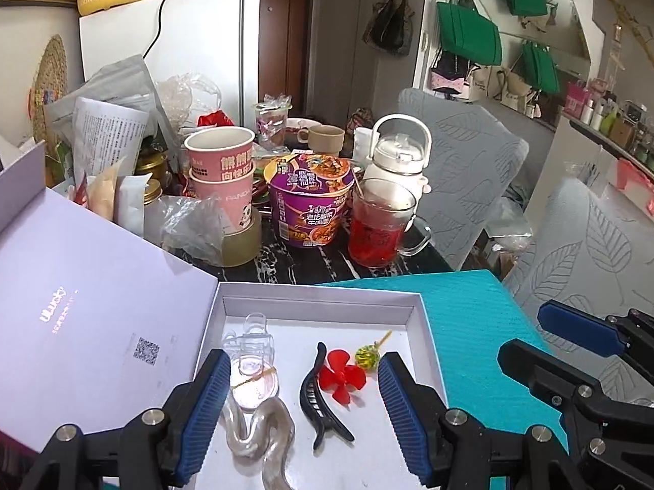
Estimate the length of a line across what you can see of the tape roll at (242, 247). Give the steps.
Actual span ≈ 8.5 cm
Opposite edges: (220, 265), (261, 225)
Span in pixels = √((261 - 220)² + (265 - 225)²) = 57 px
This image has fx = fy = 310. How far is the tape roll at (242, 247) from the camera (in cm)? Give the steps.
Distance = focal length · actual span / span in pixels = 310 · 8.5 / 57 = 46.2 cm
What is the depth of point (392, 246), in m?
0.421
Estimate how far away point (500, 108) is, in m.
1.602
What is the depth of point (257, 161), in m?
0.614
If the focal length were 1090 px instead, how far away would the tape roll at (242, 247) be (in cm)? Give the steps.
Distance = focal length · actual span / span in pixels = 1090 · 8.5 / 57 = 162.5 cm
